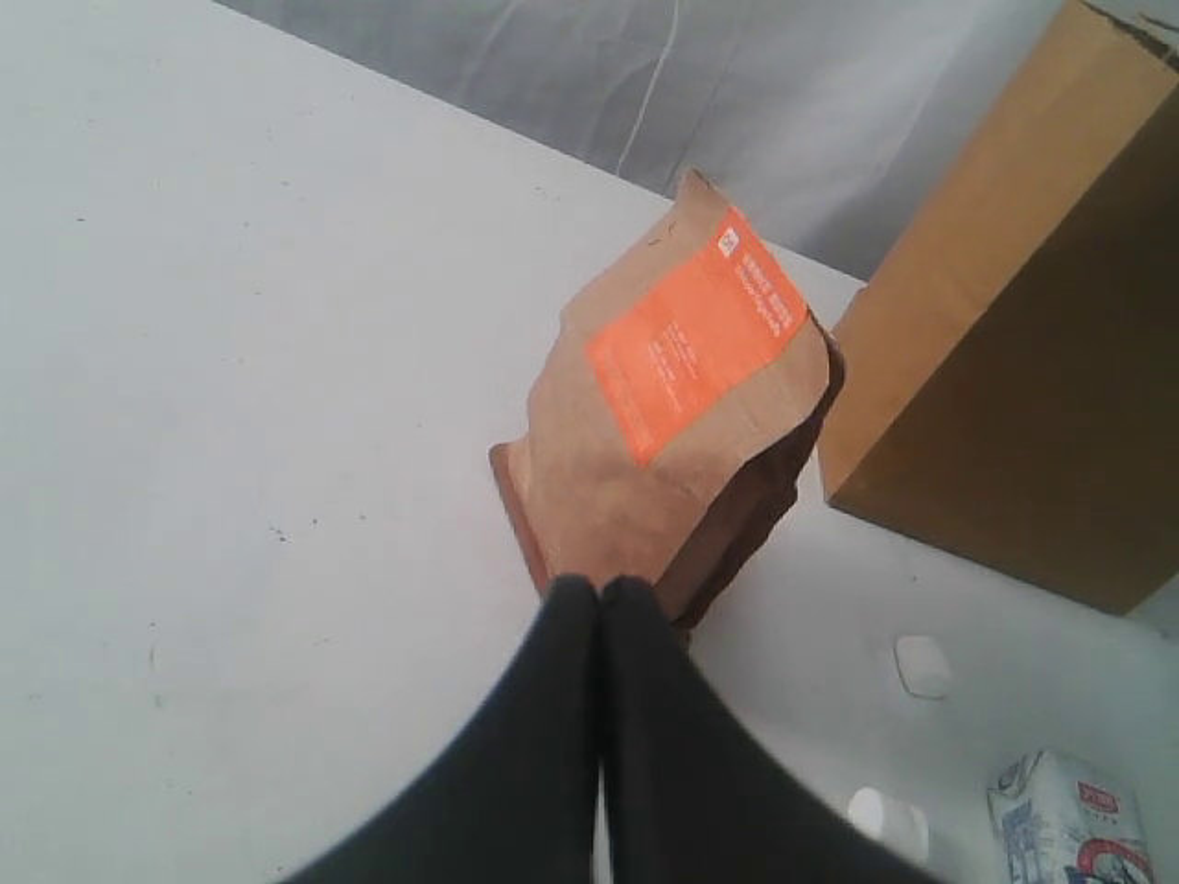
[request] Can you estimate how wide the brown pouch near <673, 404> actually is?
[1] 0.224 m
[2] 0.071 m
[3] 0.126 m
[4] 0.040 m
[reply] [3]
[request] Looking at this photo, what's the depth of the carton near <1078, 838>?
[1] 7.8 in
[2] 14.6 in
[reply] [2]
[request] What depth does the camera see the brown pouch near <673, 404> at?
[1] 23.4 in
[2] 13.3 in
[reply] [2]
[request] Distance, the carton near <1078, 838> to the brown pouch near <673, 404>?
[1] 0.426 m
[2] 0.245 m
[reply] [2]
